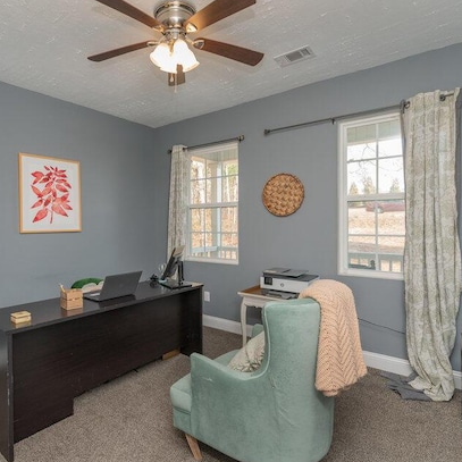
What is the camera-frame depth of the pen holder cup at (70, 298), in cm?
227.9
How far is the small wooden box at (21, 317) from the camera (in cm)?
194.3
